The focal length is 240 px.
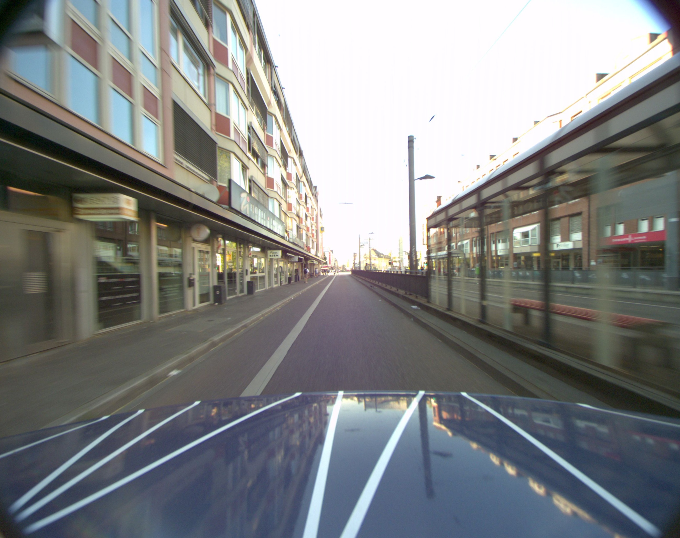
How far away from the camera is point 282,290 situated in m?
17.2

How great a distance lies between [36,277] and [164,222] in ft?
11.1

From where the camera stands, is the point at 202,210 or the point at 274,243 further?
the point at 274,243

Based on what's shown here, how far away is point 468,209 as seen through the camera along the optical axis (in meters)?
4.76

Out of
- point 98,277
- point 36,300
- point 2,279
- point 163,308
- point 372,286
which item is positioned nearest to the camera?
point 2,279

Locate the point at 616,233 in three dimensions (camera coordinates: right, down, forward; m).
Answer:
(2.54, -0.36, 2.21)

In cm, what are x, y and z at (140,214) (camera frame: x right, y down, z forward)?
(-511, -146, 608)

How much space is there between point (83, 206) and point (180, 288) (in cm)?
366

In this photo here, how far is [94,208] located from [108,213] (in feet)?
0.85

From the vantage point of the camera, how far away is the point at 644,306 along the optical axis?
8197mm

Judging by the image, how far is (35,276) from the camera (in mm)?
3992

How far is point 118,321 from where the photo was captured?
7765 mm

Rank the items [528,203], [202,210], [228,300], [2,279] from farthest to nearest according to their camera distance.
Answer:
1. [228,300]
2. [202,210]
3. [528,203]
4. [2,279]

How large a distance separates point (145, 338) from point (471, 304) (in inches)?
341

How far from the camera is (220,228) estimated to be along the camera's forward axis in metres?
8.49

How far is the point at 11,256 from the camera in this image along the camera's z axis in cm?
369

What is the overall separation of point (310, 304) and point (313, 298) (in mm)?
2421

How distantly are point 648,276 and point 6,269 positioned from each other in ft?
64.8

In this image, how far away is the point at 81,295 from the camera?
4731 millimetres

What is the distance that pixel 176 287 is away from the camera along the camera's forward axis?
780 cm

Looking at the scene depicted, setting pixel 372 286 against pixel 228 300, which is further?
pixel 372 286

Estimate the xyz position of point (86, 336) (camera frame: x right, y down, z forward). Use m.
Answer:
(-5.14, 1.30, 4.82)

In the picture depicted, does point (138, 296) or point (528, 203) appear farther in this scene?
point (138, 296)
